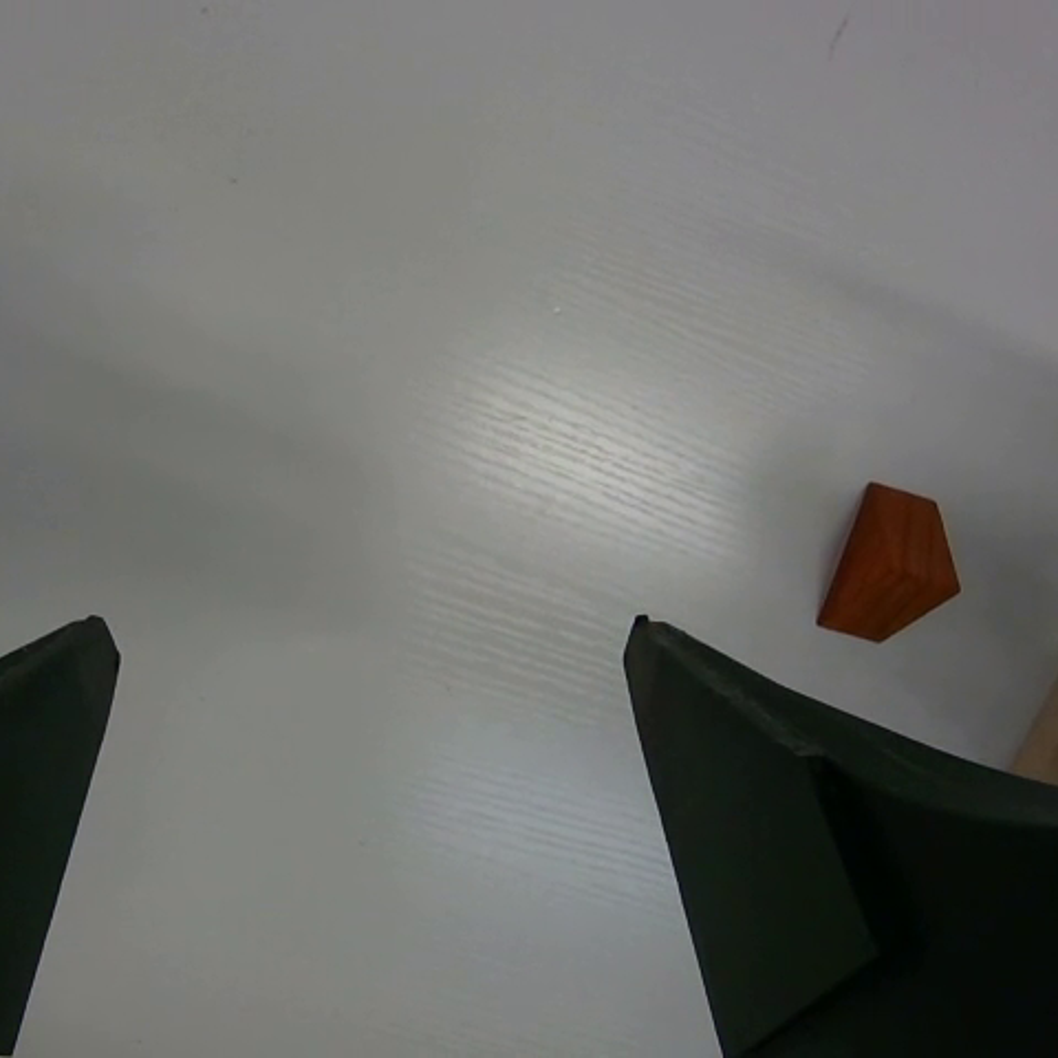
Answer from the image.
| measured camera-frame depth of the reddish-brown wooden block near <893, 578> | 12.0in |
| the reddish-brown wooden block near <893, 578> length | 2.2in |
